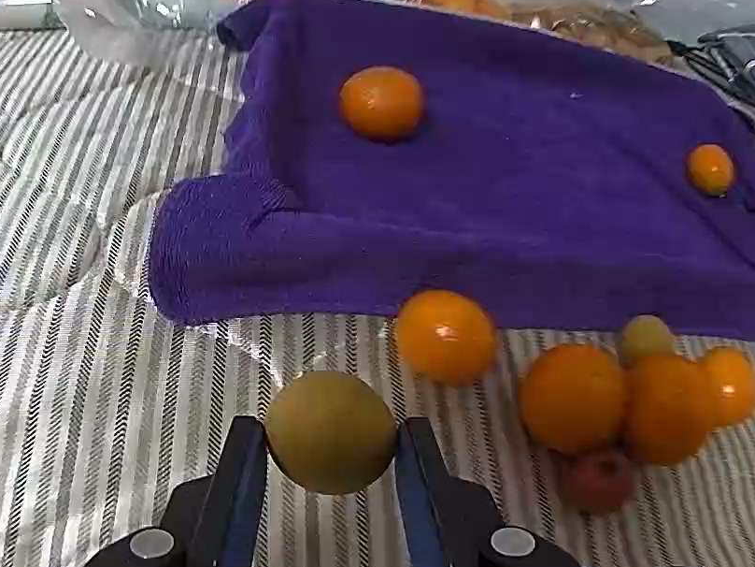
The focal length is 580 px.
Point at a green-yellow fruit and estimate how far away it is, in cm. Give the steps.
Pixel: (330, 429)
Edge pixels: (291, 381), (369, 484)
Size in pixels = √((369 - 291)² + (484 - 381)²) = 129 px
Actual size ≈ 2.7 cm
Distance from the camera = focal length · actual size / size in pixels = 580 · 2.7 / 129 = 12.1 cm
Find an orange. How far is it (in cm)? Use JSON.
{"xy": [574, 391], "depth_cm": 17.7}
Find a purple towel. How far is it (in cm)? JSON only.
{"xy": [537, 193], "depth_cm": 27.7}
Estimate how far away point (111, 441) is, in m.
0.17
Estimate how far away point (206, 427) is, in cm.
18.2
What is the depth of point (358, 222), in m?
0.20
